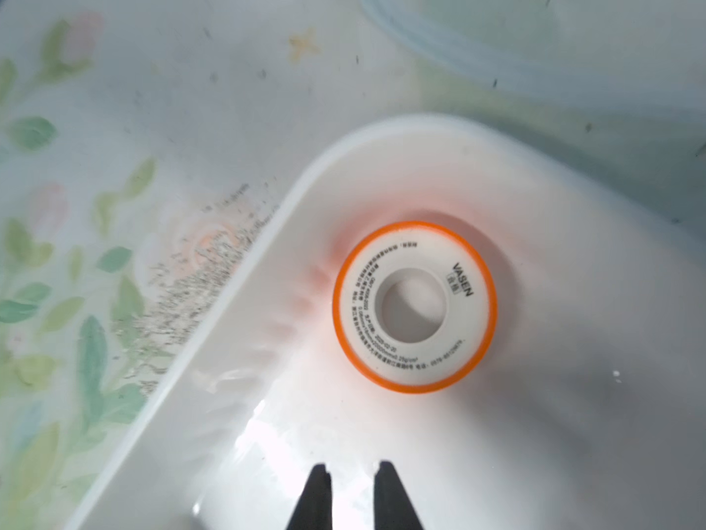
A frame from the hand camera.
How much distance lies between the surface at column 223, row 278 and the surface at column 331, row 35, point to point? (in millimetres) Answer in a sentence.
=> From the surface at column 223, row 278 to the surface at column 331, row 35 it is 155 millimetres.
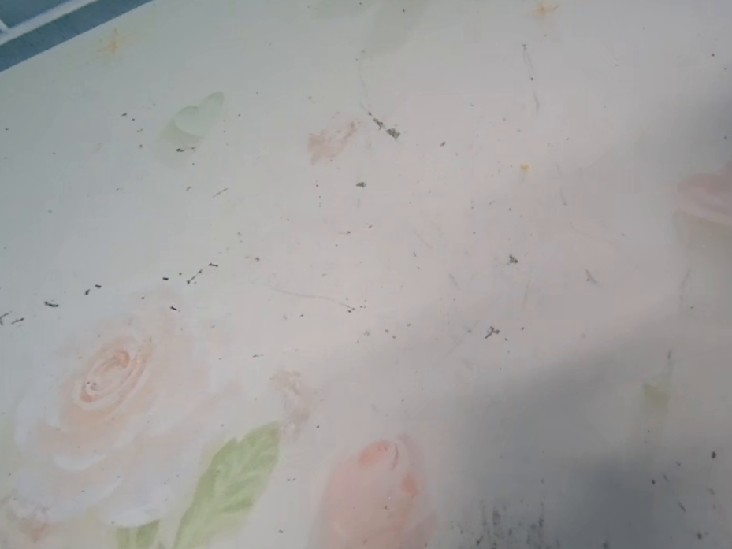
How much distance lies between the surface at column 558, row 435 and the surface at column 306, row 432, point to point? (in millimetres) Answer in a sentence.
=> From the surface at column 558, row 435 to the surface at column 306, row 432 it is 101 millimetres.
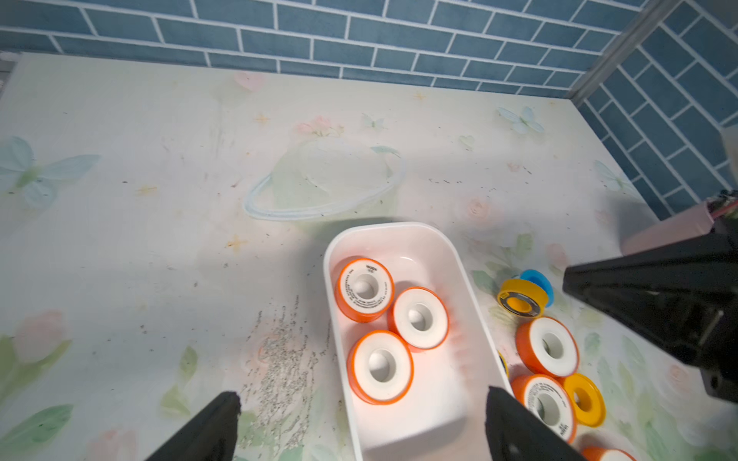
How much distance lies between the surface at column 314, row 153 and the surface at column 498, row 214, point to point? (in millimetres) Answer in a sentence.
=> From the surface at column 314, row 153 to the surface at column 498, row 214 it is 331 millimetres.
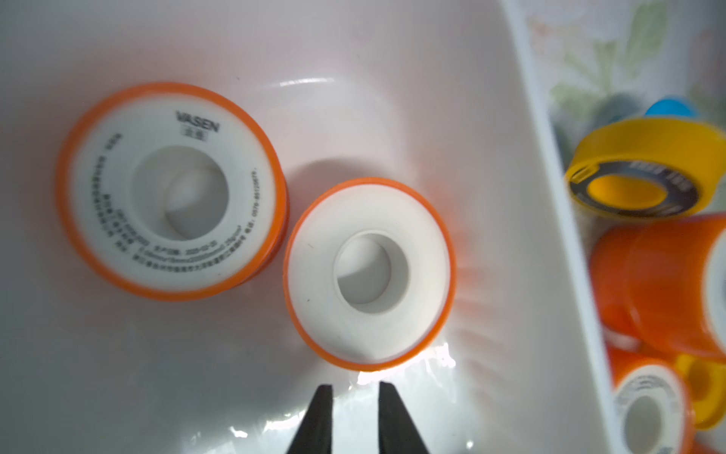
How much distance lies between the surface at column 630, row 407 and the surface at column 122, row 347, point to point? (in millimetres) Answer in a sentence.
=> From the surface at column 630, row 407 to the surface at column 122, row 347 it is 275 millimetres.
